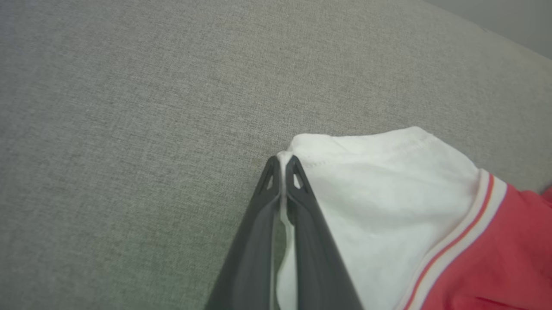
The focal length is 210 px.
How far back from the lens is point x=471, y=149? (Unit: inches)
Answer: About 6.3 inches.
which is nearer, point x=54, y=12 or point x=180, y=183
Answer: Point x=180, y=183 is the nearer one.
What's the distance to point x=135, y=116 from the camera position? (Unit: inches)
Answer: I'd say 5.0 inches.
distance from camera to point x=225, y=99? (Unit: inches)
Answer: That's 5.6 inches.
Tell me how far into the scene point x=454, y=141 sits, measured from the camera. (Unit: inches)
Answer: Estimated at 6.3 inches.
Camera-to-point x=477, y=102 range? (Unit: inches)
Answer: 7.4 inches or so.
